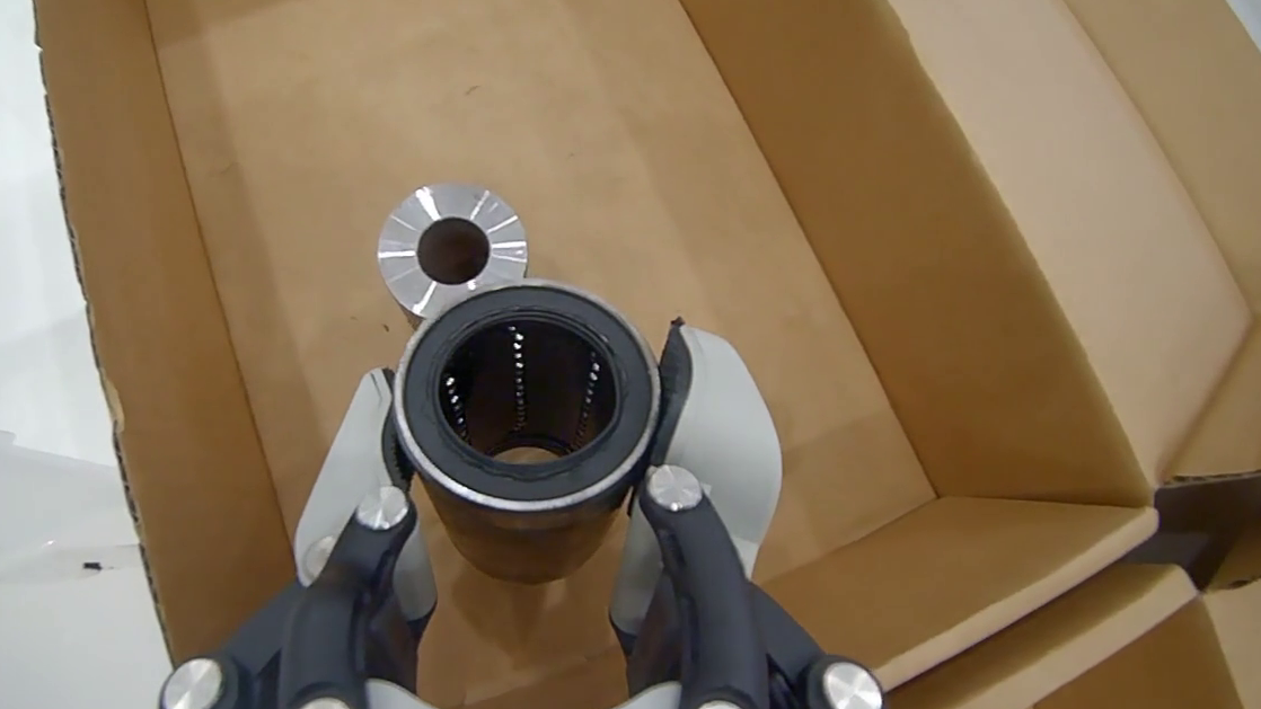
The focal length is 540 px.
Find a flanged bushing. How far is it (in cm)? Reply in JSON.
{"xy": [506, 250], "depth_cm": 13.3}
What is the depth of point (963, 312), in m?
0.144
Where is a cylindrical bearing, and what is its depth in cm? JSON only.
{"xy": [526, 489], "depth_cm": 9.5}
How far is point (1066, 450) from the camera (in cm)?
12.8
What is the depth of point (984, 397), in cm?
14.6
